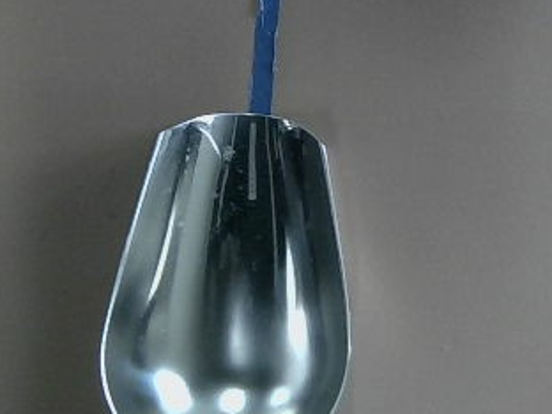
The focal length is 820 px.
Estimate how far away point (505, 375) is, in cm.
36.2
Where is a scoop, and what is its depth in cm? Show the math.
Position in the image: (223, 351)
Edges: (105, 332), (340, 390)
Span in the image = √((340 − 105)² + (390 − 332)²) = 242 px
True span ≈ 9.7 cm
Depth = focal length × true span ÷ span in the image = 820 × 9.7 ÷ 242 = 32.9 cm
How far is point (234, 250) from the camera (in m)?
0.34
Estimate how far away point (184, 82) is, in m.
0.36
